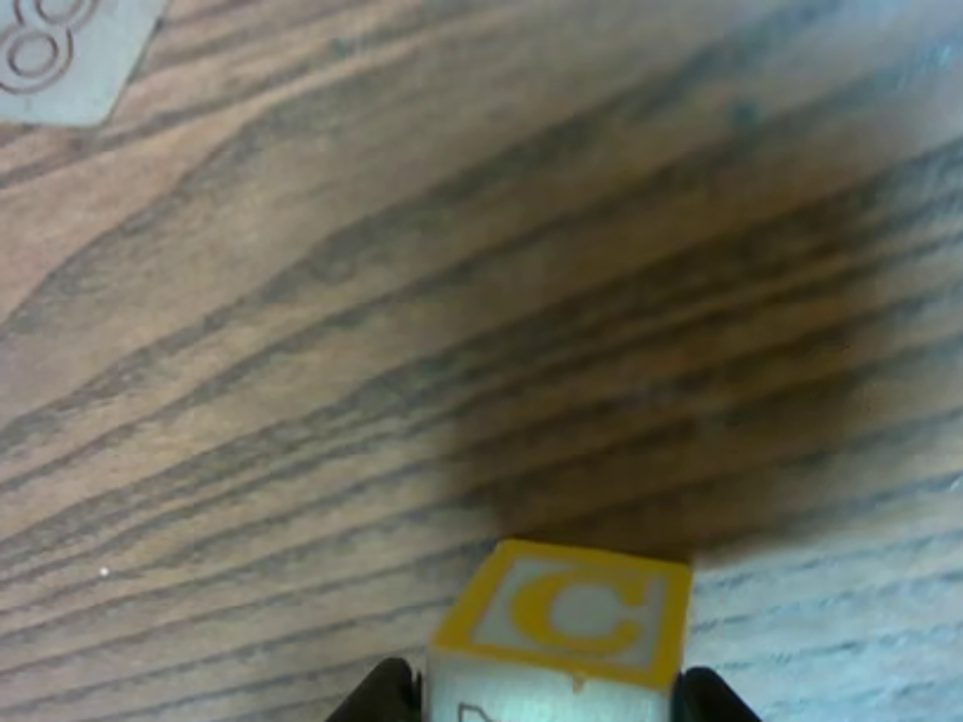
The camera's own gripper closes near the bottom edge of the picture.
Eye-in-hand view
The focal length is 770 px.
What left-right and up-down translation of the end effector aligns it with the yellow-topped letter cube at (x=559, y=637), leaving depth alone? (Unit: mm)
Left by 0 mm, up by 11 mm.

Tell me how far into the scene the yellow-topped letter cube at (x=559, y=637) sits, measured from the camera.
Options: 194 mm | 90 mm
90 mm

